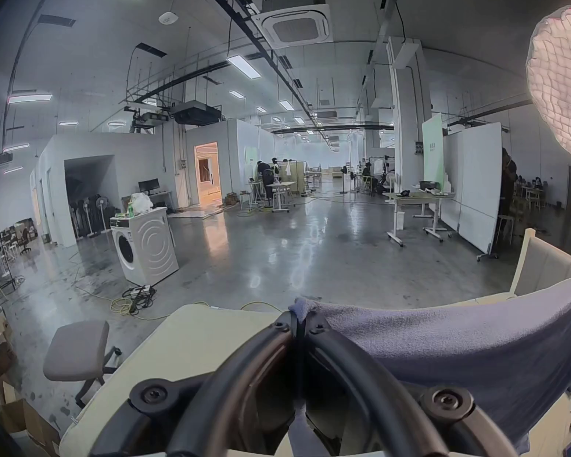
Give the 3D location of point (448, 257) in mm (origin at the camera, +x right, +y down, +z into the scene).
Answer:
(2153, 408, 2185)

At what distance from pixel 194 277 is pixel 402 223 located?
11.415 ft

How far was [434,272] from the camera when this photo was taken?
1927mm

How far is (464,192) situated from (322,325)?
3824 mm

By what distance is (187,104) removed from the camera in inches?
204.45

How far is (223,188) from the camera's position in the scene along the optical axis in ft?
23.416

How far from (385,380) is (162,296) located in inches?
97.78

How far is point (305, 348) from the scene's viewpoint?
83 mm

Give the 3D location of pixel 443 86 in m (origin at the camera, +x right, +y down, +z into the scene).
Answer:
(4.675, -4.343, 4.077)

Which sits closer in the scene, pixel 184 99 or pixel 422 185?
pixel 422 185

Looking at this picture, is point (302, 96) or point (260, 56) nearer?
point (260, 56)

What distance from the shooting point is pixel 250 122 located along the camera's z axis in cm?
715.5

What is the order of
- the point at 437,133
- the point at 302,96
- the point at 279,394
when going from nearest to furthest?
1. the point at 279,394
2. the point at 437,133
3. the point at 302,96

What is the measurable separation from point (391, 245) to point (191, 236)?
3.763 metres

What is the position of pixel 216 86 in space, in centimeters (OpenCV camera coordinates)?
(-247.9, -479.1, 586.4)

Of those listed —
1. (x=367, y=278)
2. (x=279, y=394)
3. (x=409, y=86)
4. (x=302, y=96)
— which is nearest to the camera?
(x=279, y=394)

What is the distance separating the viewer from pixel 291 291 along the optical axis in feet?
6.684

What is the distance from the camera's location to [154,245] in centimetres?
219.5

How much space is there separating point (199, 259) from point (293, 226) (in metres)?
1.959

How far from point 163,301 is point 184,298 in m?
0.240

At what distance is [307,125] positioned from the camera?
687.0cm

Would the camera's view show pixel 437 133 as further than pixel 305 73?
No

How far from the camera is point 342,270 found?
7.696ft
